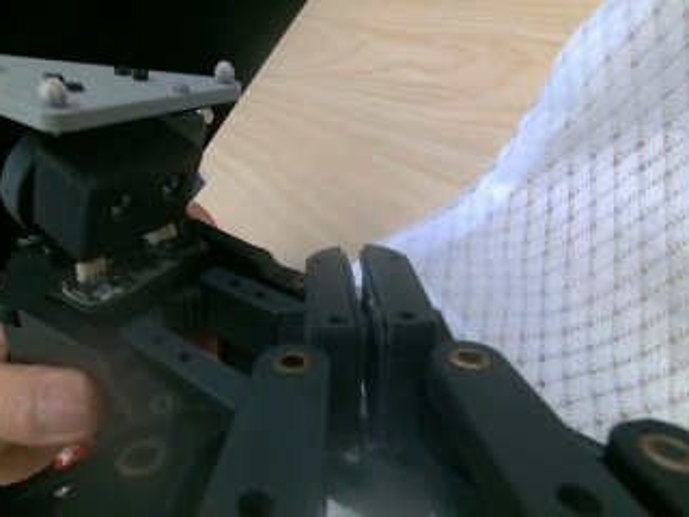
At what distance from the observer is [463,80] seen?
0.242 m

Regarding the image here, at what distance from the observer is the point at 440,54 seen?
261 millimetres

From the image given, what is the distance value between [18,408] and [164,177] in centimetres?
7.7

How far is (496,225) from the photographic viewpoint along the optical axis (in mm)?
195

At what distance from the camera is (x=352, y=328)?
0.075 m

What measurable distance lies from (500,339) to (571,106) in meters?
0.085

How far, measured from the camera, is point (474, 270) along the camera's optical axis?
195 mm

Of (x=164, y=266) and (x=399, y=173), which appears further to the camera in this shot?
(x=399, y=173)

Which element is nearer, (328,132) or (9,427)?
(9,427)

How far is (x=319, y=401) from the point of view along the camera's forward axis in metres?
0.060

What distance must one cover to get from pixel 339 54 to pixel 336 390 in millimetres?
304

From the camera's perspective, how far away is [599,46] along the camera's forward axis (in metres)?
0.156

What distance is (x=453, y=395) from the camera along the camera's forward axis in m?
0.062

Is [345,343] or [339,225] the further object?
[339,225]

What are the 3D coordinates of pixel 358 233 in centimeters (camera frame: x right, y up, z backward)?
(0.7, 1.3, -24.8)

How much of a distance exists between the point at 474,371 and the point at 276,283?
0.108 m

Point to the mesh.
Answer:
[631,248]

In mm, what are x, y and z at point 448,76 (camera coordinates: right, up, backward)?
(55, 96, -251)
